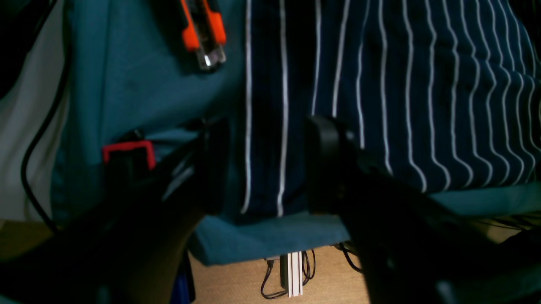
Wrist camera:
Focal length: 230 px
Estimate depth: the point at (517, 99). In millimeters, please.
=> Around 258 mm.
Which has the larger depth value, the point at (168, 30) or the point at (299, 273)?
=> The point at (299, 273).
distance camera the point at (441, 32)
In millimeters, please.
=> Around 232 mm.
